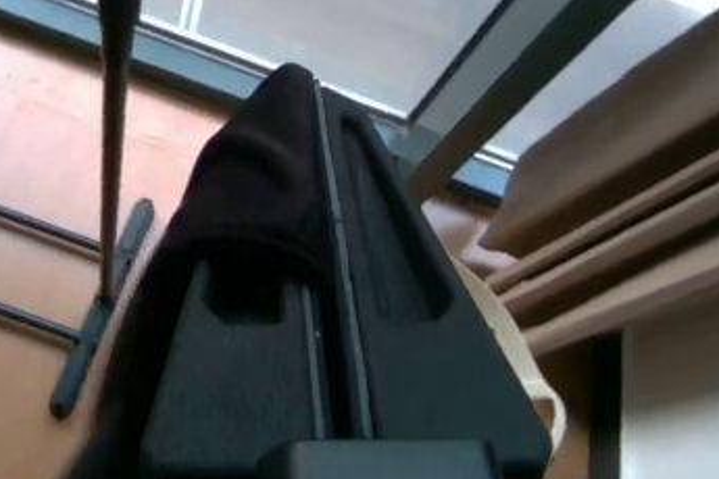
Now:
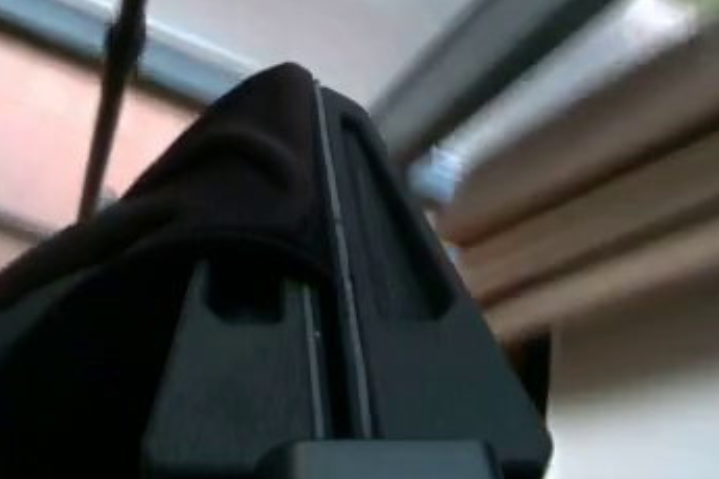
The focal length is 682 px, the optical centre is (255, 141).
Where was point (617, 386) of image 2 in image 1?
[689, 396]
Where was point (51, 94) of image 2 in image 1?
[87, 103]
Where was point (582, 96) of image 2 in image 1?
[630, 81]
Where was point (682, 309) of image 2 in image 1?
out of view
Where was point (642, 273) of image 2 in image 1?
[707, 266]
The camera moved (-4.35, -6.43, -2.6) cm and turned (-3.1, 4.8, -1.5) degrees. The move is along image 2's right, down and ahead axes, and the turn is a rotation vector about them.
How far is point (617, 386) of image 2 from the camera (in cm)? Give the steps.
In image 1: (689, 396)
Lens distortion: small
Without the rotation = (689, 396) rotated by (3.1, -4.8, 1.5) degrees = (600, 354)
Disparity in y = 354 − 386 = -32 px
Pixels from centre = 354 − 141 = 213 px
Depth = (focal length × move down − pixels from centre × move ahead) ÷ disparity = (682 × (-6.43) − 213 × (-2.6)) ÷ (-32) = (-4385.26 − (-553.8)) ÷ (-32) = -3831.46 ÷ (-32) = 119.7 cm
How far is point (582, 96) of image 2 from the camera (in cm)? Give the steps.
In image 1: (630, 81)
Lens distortion: small
Without the rotation = (630, 81) rotated by (3.1, -4.8, 1.5) degrees = (562, 56)
Disparity in y = 56 − 96 = -40 px
Pixels from centre = 56 − 141 = -85 px
Depth = (focal length × move down − pixels from centre × move ahead) ÷ disparity = (682 × (-6.43) − (-85) × (-2.6)) ÷ (-40) = (-4385.26 − 221) ÷ (-40) = -4606.26 ÷ (-40) = 115.2 cm
